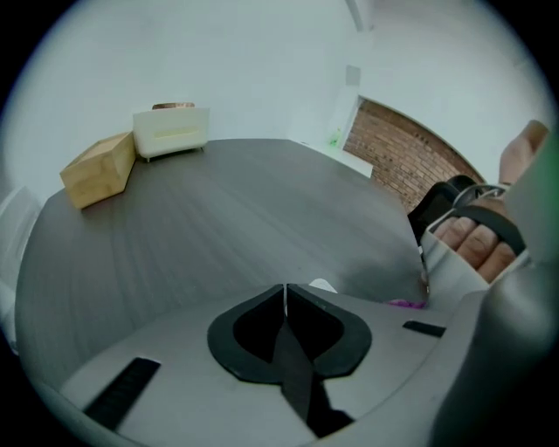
How far is the dark grey tabletop seen at column 218, row 218 from me, looking through this camera?
1. 0.173 meters
2. 0.263 meters
3. 0.114 meters
4. 0.399 meters
-> 1
In this image, is the cream box seen at column 172, row 132 over 0.11 meters away from the camera?
1. Yes
2. No
-> 1
Which one's nearer, the surface at column 327, row 186 or the surface at column 294, row 296?
1. the surface at column 327, row 186
2. the surface at column 294, row 296
-> 2
